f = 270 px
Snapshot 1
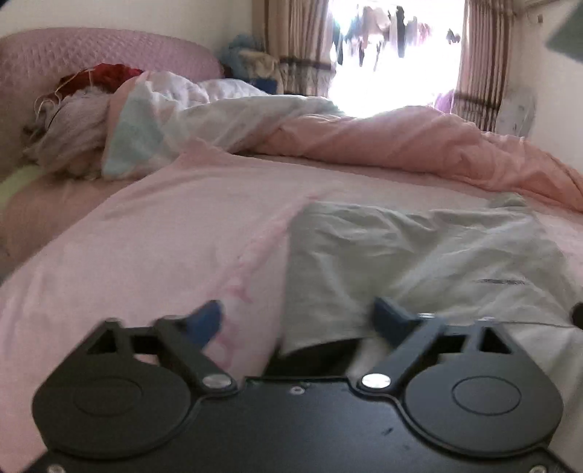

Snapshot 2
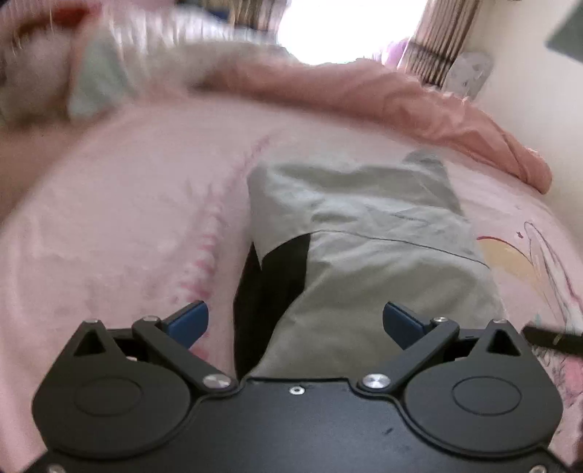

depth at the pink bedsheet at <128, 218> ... 0.26 metres
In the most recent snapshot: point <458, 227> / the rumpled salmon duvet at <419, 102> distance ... 0.64 metres
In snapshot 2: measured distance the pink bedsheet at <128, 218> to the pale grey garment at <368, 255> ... 0.25 metres
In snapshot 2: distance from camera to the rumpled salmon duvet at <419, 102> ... 0.72 metres
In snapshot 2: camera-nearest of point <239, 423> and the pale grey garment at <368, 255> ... point <239, 423>
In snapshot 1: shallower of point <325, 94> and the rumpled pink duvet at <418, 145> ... the rumpled pink duvet at <418, 145>
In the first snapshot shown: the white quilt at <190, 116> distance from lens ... 0.58 metres
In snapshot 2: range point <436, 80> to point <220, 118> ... 2.78 metres
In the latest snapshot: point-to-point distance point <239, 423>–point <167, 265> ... 0.23 metres
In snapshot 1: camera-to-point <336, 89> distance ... 2.39 metres
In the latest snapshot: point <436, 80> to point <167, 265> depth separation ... 2.01 metres
